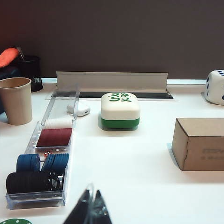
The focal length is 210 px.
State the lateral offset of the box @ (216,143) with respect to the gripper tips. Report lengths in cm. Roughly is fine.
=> right 17
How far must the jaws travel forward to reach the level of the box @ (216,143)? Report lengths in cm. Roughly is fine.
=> 21
